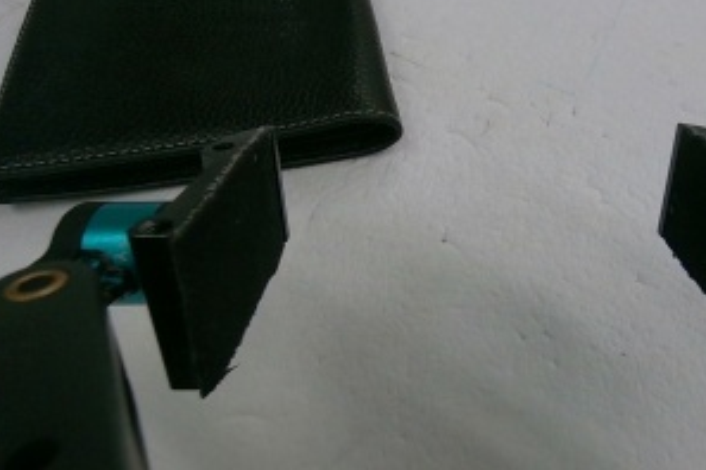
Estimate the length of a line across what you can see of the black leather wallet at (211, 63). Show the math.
Real size: about 11.0 cm
Endpoints: (0, 90), (379, 42)
Apparent size = sqrt((379 - 0)^2 + (90 - 42)^2) = 382 px
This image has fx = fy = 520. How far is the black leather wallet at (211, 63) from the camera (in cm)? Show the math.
Distance = focal length * real size / apparent size = 520 * 11.0 / 382 = 15.0 cm
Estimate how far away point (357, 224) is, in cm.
14.2
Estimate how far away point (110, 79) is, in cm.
15.0
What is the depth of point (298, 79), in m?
0.152
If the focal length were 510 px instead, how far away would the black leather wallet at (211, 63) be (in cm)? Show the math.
Distance = focal length * real size / apparent size = 510 * 11.0 / 382 = 14.7 cm
